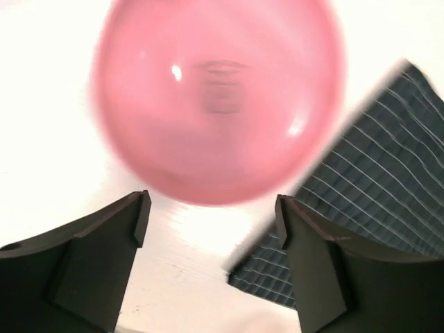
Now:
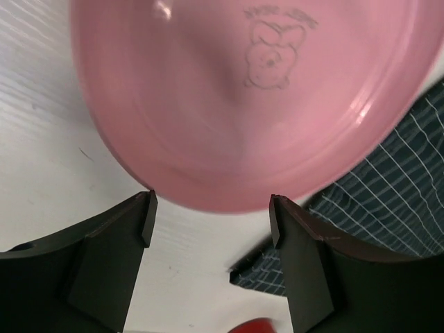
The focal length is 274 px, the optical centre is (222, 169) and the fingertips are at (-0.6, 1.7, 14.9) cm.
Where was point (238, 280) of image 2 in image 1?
[235, 281]
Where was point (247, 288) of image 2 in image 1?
[244, 291]
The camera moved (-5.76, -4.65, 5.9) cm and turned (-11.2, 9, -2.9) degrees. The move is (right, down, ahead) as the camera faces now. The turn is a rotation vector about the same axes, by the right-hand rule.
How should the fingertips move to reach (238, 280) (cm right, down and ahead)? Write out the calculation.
Match in image 1: (235, 281)
Lens distortion: small
Without the rotation = (235, 281) rotated by (11.2, -9, 2.9) degrees = (188, 222)
Parallax in y = 222 - 280 = -58 px
Pixels from centre = 222 - 169 = 53 px
Depth = (focal length × move down - pixels from centre × move ahead) / parallax = (274 × (-4.65) - 53 × 5.9) / (-58) = (-1274.1 - 312.7) / (-58) = -1586.8 / (-58) = 27.4 cm
Right of the camera ≈ 1.7 cm
Down from the camera ≈ 11.3 cm
From the fingertips = (right, down, depth) - fingertips = (1.7, 11.3, 27.4) - (-0.6, 1.7, 14.9) = (2.3, 9.6, 12.5) cm
Between the fingers? no
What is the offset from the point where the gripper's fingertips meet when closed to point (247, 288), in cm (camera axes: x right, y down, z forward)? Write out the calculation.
Match in image 1: (244, 291)
Lens distortion: small
Without the rotation = (244, 291) rotated by (11.2, -9, 2.9) degrees = (196, 231)
Parallax in y = 231 - 288 = -57 px
Pixels from centre = 231 - 169 = 62 px
Depth = (focal length × move down - pixels from centre × move ahead) / parallax = (274 × (-4.65) - 62 × 5.9) / (-57) = (-1274.1 - 365.8) / (-57) = -1639.9 / (-57) = 28.8 cm
Right of the camera ≈ 2.7 cm
Down from the camera ≈ 12.7 cm
From the fingertips = (right, down, depth) - fingertips = (2.7, 12.7, 28.8) - (-0.6, 1.7, 14.9) = (3.3, 11.0, 13.9) cm
Between the fingers? no
